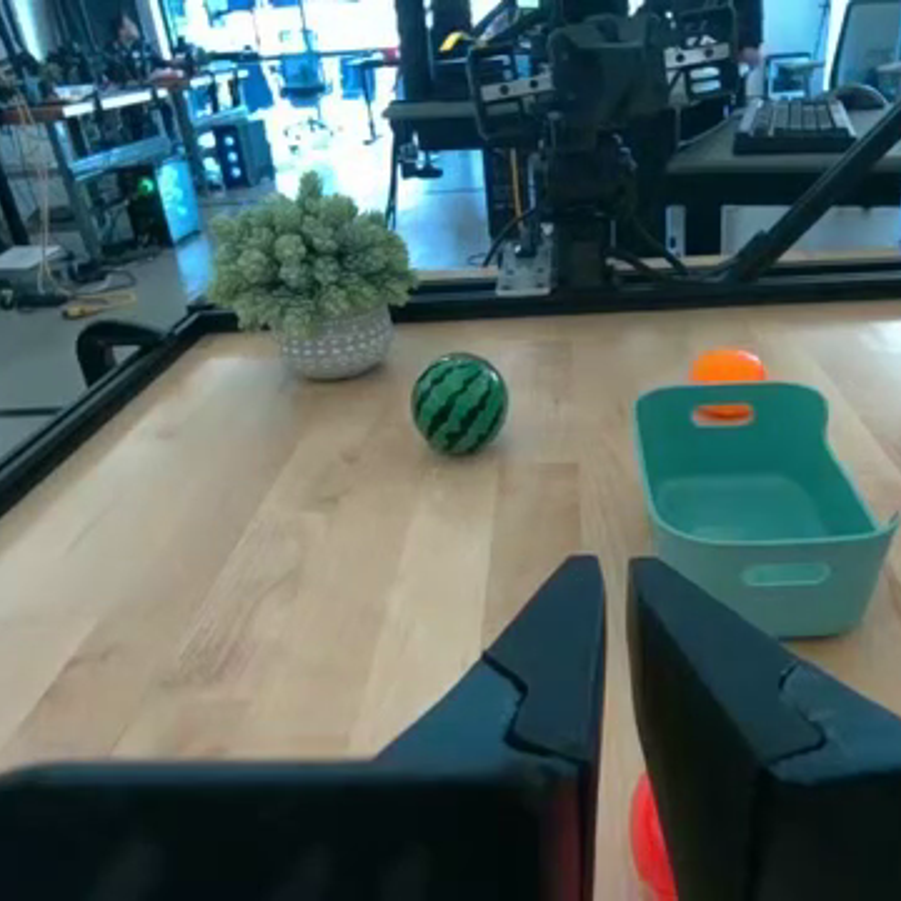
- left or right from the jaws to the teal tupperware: right
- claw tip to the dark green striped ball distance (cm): 39.0
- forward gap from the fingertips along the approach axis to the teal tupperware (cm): 33.0
